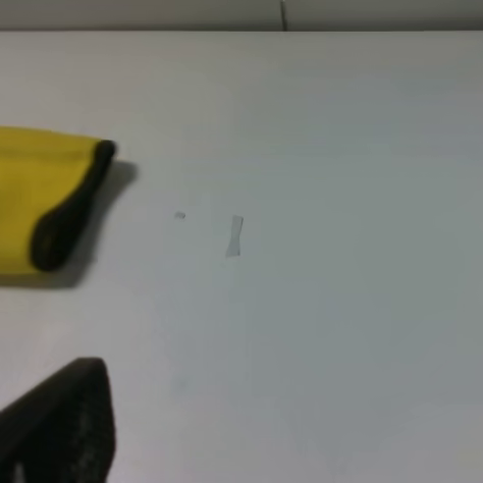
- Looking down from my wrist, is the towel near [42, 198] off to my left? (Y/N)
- Y
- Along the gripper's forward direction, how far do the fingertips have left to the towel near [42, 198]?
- ~0.362 m
